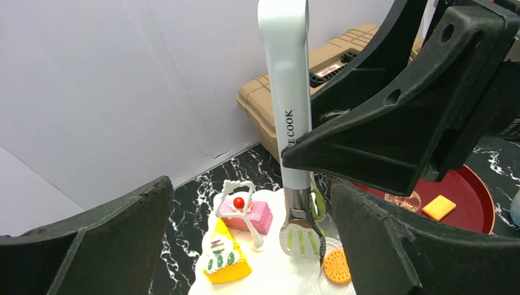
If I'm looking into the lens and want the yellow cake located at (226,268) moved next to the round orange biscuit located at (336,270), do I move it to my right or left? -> left
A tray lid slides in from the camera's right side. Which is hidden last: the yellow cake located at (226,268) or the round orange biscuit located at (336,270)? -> the yellow cake
